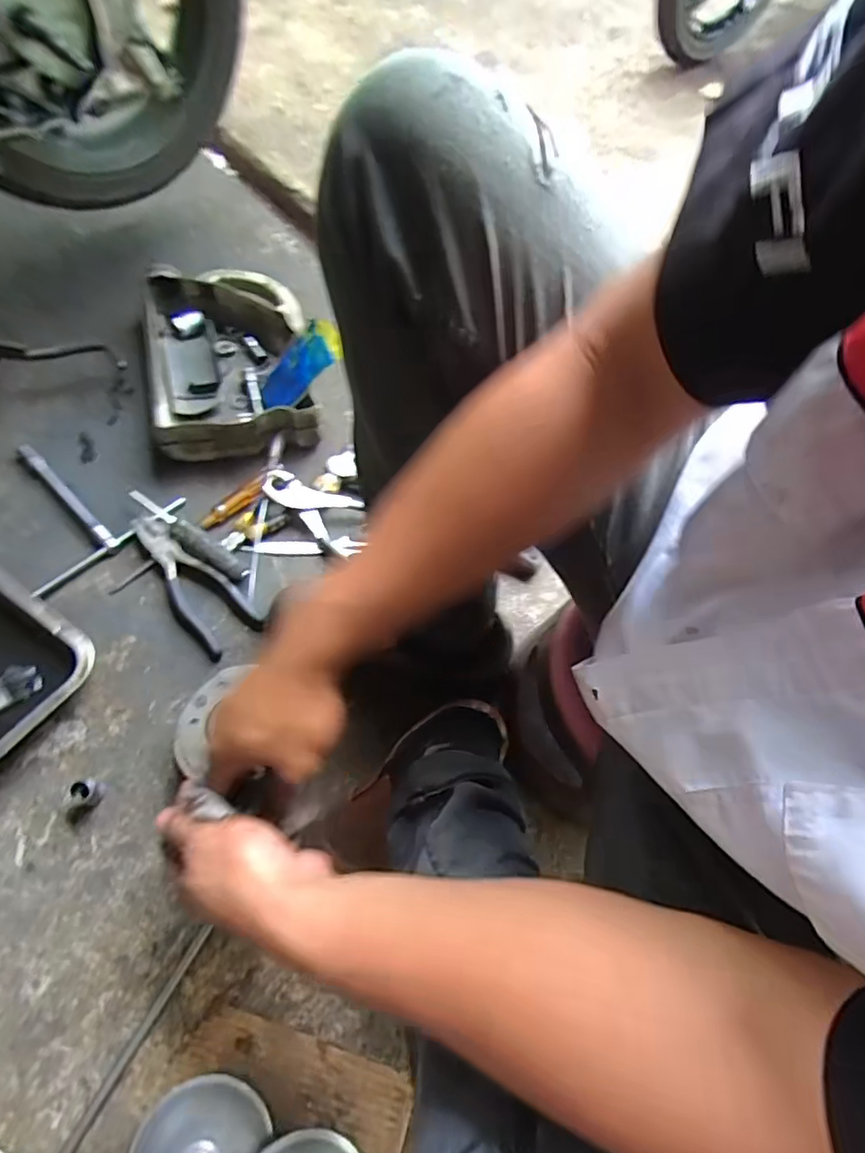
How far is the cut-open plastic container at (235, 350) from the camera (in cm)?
78.9
